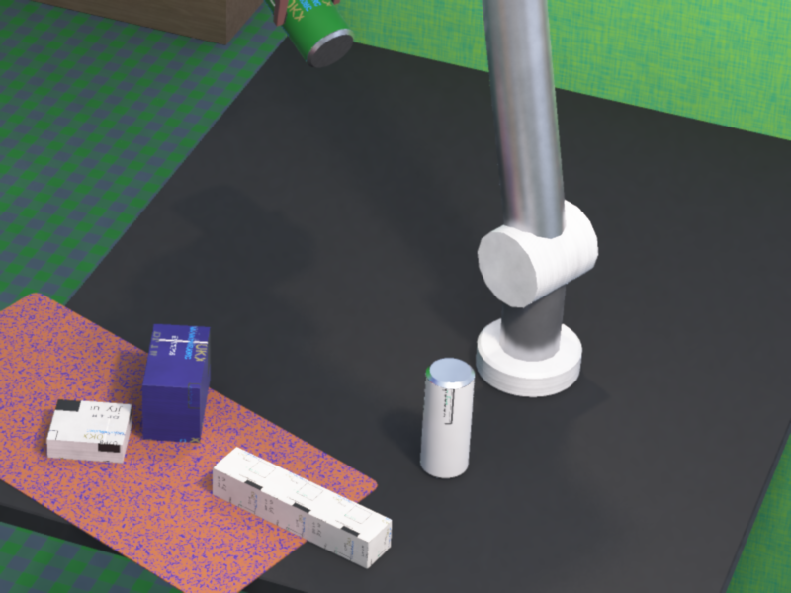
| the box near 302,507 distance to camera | 2.83 m |
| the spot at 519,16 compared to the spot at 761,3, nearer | the spot at 519,16 |
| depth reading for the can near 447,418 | 2.89 m |
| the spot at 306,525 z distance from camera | 2.84 m |
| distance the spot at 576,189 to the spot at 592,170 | 0.05 m |
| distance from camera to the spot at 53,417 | 2.96 m |
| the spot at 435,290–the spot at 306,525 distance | 0.49 m |
